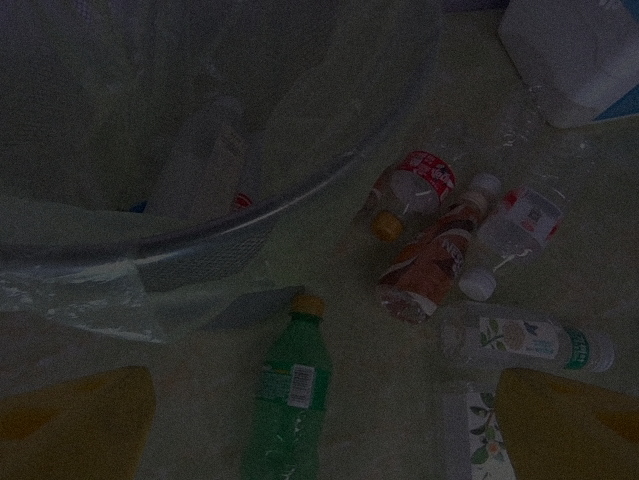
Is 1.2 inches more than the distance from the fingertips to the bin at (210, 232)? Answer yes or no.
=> No
